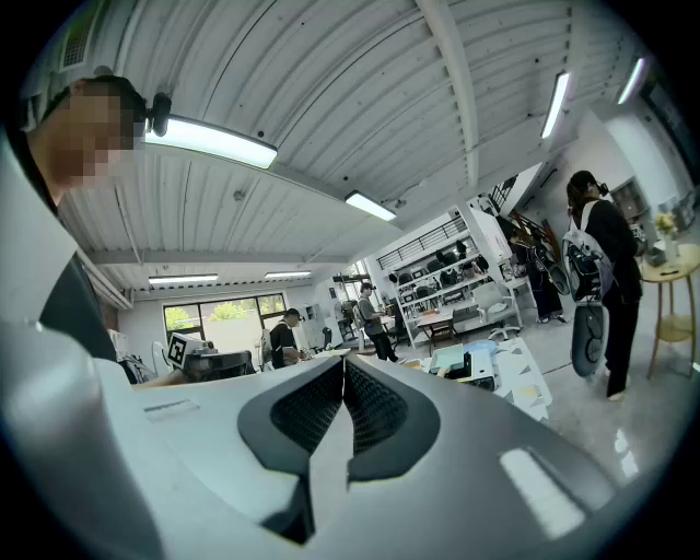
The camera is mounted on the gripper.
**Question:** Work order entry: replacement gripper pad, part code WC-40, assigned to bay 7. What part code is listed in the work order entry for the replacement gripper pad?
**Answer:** WC-40

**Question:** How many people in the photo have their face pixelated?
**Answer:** One

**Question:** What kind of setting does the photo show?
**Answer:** It shows an indoor workshop or studio with a white corrugated ceiling, shelves and tables.

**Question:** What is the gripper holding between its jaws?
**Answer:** Nothing

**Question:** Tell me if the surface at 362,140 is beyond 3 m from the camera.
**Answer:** No

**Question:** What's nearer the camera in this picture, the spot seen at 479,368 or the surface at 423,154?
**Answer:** spot seen at 479,368

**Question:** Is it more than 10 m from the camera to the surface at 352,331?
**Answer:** No

